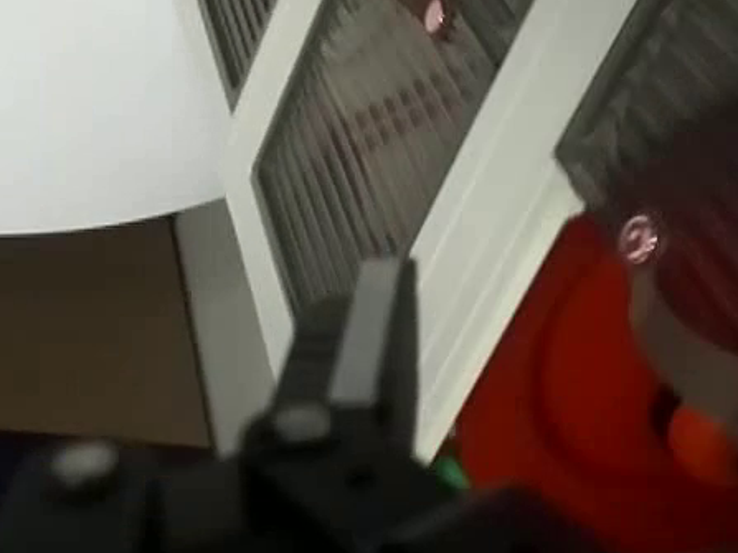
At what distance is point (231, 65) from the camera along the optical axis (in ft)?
2.54

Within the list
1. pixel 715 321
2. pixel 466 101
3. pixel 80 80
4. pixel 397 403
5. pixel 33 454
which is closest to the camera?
pixel 397 403

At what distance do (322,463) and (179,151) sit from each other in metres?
0.96

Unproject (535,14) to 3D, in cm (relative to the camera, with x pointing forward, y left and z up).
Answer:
(42.4, -6.0, 9.4)

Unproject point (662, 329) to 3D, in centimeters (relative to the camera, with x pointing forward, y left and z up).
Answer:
(35.9, -8.8, -1.6)

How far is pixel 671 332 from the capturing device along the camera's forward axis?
0.36m

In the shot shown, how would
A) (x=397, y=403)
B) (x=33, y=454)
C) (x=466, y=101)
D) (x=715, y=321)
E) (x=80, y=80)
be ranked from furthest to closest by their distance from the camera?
(x=33, y=454)
(x=80, y=80)
(x=466, y=101)
(x=715, y=321)
(x=397, y=403)

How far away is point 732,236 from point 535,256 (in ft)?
0.35

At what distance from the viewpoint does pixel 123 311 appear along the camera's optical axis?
1.81 m

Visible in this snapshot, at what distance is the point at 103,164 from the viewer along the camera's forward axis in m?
1.04

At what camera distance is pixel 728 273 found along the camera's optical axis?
1.136ft

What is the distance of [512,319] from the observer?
467mm

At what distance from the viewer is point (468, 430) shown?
51.8 centimetres

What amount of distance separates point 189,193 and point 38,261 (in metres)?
0.79

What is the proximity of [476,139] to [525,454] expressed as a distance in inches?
6.10

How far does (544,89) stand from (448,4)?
0.10 metres

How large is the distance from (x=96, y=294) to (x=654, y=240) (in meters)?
1.51

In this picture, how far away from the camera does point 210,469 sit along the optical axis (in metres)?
0.12

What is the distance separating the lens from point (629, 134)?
390 millimetres

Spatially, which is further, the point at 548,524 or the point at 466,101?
the point at 466,101

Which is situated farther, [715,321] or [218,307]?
[218,307]

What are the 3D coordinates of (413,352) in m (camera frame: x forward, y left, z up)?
(0.144, -0.005, -0.009)
